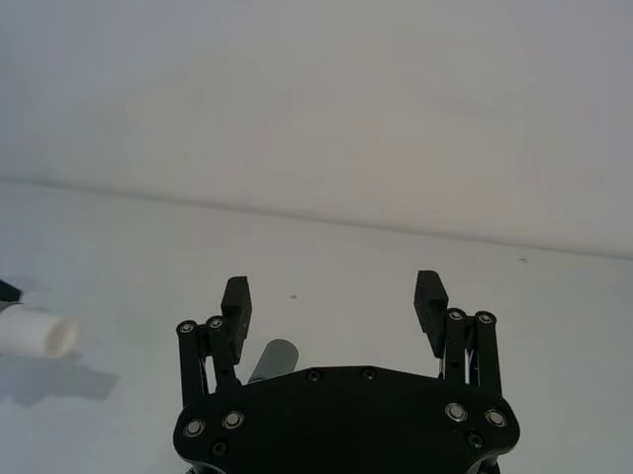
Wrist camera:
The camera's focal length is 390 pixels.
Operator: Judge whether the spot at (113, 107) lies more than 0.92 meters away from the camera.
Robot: No
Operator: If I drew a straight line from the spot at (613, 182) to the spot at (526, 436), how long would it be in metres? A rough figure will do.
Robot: 0.28 meters
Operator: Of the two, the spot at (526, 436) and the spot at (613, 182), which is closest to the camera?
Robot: The spot at (526, 436)
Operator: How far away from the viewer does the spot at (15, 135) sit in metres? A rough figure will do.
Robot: 0.55 meters
